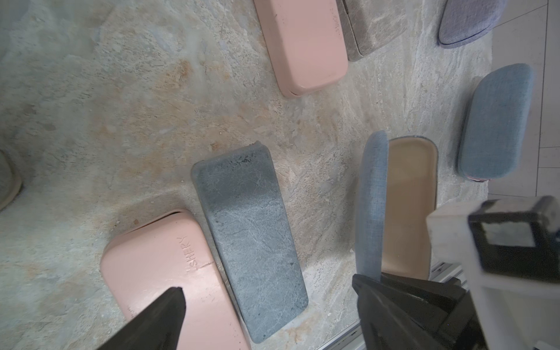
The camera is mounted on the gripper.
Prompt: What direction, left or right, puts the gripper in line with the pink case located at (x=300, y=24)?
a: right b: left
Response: a

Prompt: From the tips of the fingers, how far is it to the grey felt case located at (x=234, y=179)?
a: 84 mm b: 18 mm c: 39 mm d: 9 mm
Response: a

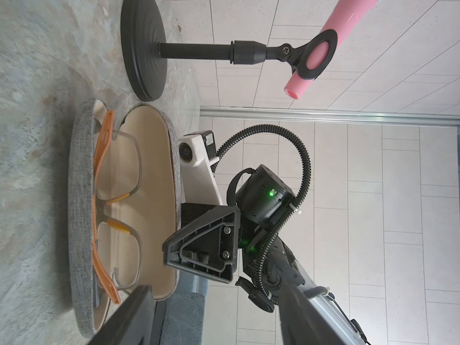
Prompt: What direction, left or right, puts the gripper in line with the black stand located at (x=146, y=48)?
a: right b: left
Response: b

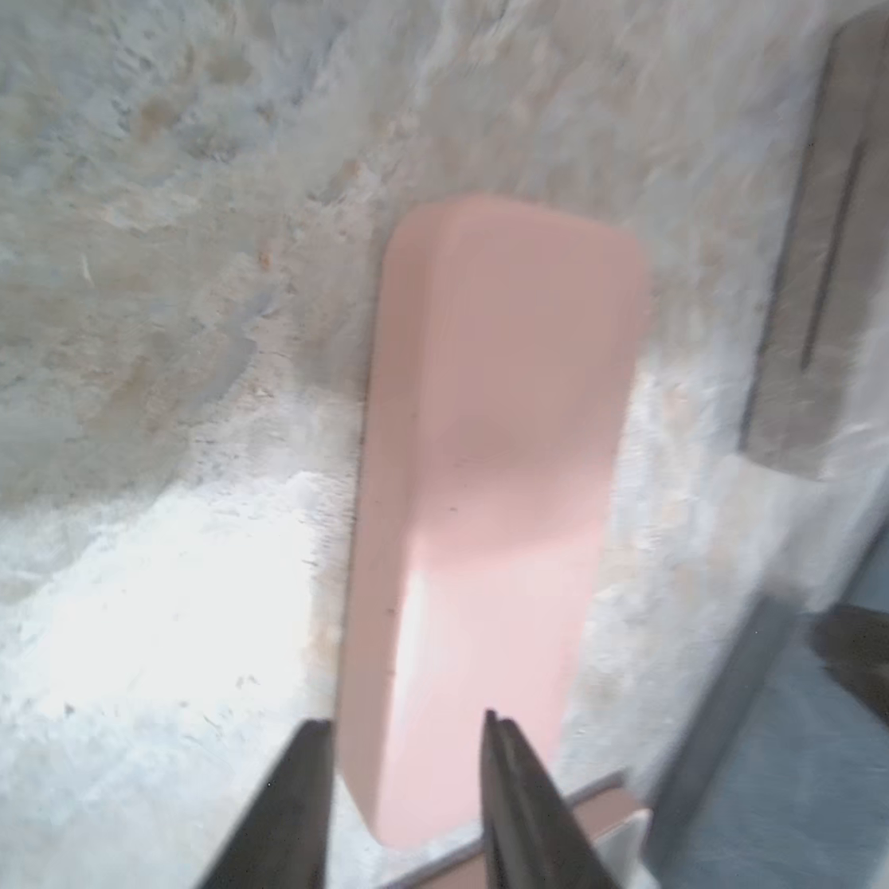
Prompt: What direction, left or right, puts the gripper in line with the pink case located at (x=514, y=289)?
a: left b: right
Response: b

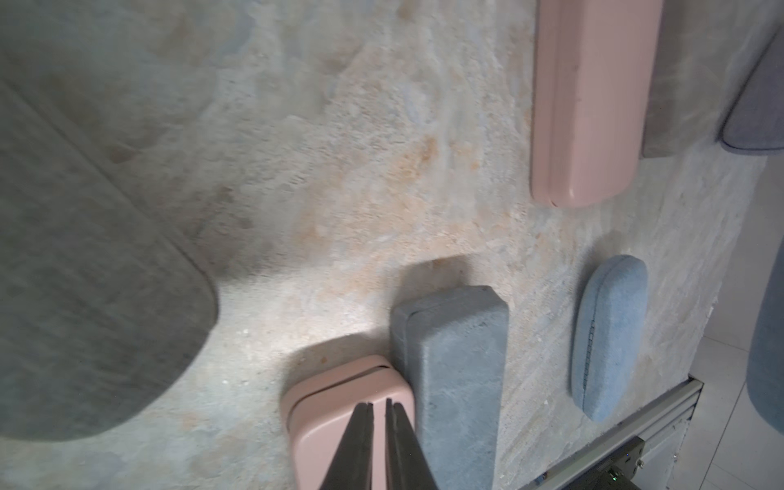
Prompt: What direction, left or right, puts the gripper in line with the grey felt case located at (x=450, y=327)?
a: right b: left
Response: a

